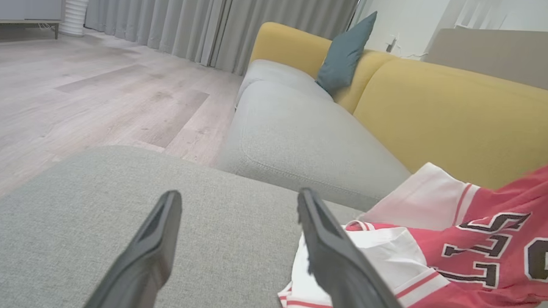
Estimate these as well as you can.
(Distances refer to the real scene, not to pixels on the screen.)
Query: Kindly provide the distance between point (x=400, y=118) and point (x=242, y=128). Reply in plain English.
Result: Between point (x=400, y=118) and point (x=242, y=128), the distance is 2 ft.
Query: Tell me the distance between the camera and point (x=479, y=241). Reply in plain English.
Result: Seen from the camera, point (x=479, y=241) lies at a depth of 1 ft.
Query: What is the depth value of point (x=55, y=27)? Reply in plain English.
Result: The z-distance from the camera to point (x=55, y=27) is 8 ft.
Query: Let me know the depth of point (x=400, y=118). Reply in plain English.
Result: Point (x=400, y=118) has a depth from the camera of 4 ft.
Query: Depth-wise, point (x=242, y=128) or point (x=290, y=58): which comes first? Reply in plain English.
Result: In the comparison between point (x=242, y=128) and point (x=290, y=58), the closer to the camera is point (x=242, y=128).
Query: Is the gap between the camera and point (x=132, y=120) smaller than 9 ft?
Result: Yes
